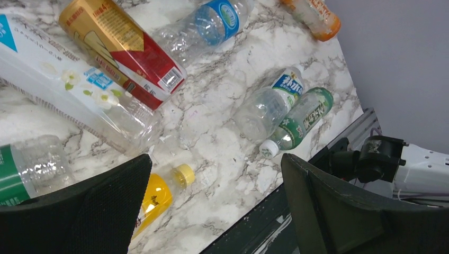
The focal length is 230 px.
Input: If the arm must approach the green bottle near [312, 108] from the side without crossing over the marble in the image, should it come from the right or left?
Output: Right.
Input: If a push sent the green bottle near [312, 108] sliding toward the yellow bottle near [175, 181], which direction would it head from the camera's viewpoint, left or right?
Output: Left.
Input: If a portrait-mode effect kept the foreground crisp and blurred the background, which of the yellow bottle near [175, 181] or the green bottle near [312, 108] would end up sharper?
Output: The yellow bottle.
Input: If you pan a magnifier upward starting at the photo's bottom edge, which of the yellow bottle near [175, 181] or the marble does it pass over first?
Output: The yellow bottle.
